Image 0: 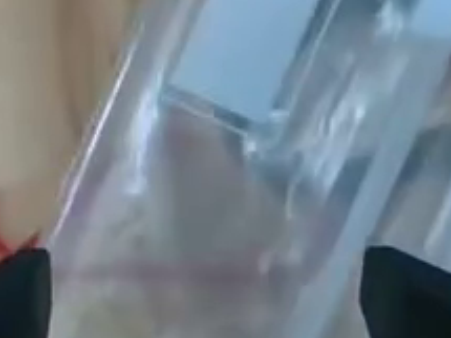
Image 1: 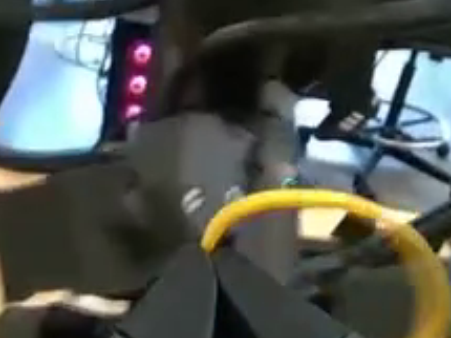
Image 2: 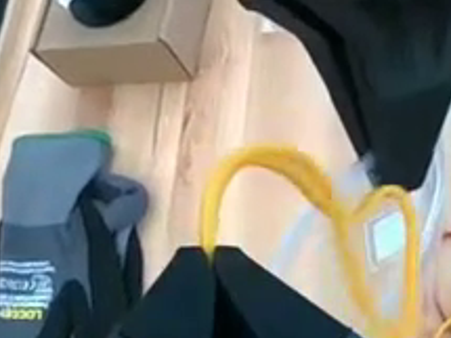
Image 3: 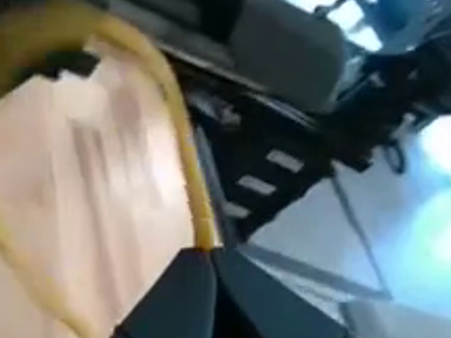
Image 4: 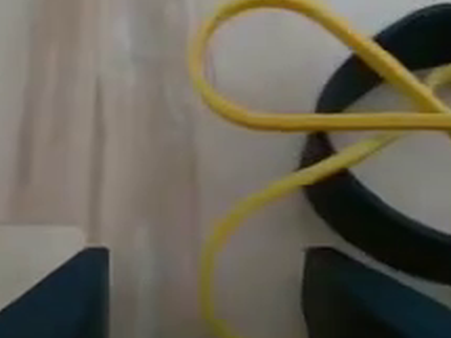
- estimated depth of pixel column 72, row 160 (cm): 11.9
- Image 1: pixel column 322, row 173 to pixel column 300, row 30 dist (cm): 247.2
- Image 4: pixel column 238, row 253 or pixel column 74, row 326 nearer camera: pixel column 74, row 326
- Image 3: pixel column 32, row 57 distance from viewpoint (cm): 13.1
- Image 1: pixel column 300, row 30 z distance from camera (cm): 18.0
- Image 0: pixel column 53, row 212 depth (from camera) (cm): 16.6
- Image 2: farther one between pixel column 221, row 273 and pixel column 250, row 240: pixel column 250, row 240
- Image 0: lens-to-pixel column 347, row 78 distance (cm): 14.7
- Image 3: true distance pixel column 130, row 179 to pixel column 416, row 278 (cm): 262.9
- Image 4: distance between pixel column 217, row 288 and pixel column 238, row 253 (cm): 0.7
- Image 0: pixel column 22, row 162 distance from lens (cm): 17.3
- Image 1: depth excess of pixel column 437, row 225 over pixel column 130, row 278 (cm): 40.0
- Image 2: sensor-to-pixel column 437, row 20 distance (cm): 19.8
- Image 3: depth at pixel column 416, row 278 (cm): 291.3
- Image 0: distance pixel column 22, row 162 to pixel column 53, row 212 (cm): 1.7
